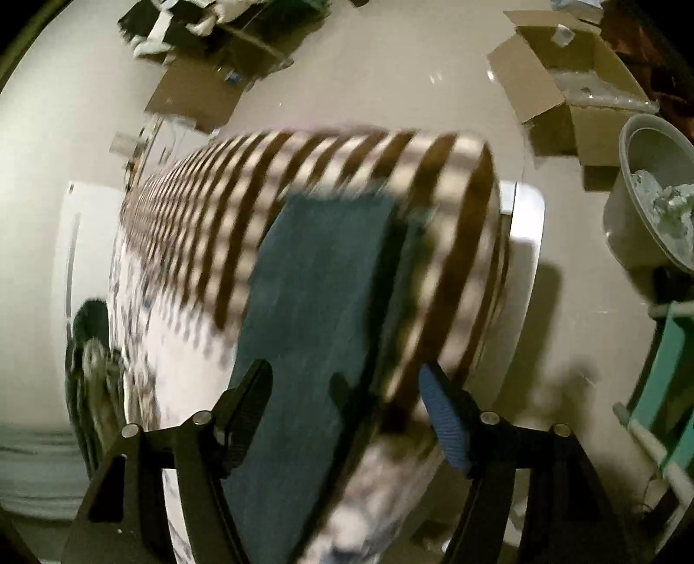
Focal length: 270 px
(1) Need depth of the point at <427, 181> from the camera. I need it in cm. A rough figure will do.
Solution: About 13 cm from the camera.
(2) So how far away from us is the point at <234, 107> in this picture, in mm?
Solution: It's about 1302 mm away.
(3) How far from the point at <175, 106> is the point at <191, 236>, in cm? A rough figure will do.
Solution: The distance is about 150 cm.
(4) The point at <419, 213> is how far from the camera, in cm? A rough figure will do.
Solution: It's roughly 13 cm from the lens.
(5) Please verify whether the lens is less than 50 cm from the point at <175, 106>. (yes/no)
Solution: No
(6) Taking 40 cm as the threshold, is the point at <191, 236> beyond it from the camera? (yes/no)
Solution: No
